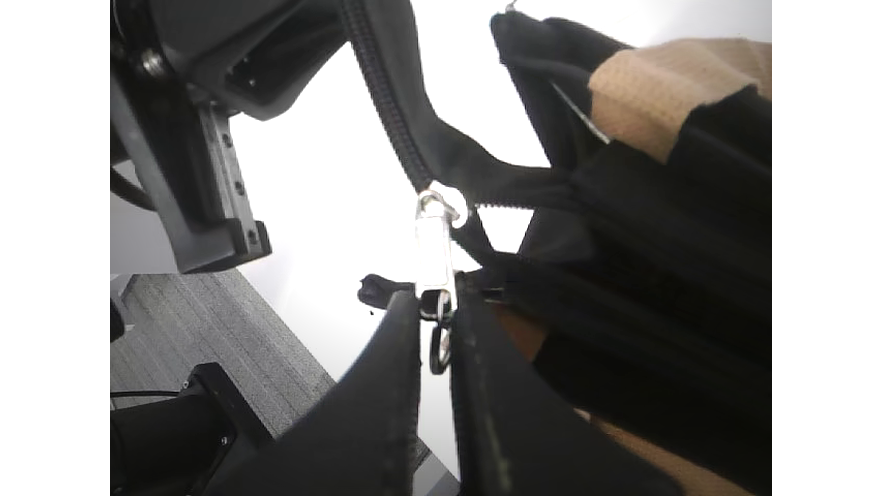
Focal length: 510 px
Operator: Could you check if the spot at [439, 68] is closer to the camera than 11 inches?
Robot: nope
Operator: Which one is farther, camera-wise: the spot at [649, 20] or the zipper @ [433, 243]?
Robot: Of the two, the spot at [649, 20] and the zipper @ [433, 243], the farther is the spot at [649, 20].
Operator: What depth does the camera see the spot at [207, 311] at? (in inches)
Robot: In camera coordinates, the spot at [207, 311] has a depth of 65.9 inches.
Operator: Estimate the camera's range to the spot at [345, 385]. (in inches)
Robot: From where the picture was taken, the spot at [345, 385] is about 3.2 inches away.
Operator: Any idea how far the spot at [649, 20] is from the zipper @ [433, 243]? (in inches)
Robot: The spot at [649, 20] and the zipper @ [433, 243] sit about 9.8 inches from each other.
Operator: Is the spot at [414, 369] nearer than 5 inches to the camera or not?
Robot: yep
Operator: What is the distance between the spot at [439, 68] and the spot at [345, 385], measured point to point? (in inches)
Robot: Straight-line distance, the spot at [439, 68] to the spot at [345, 385]: 12.8 inches.
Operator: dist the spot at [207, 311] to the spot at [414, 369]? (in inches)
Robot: Between the spot at [207, 311] and the spot at [414, 369], the distance is 70.0 inches.
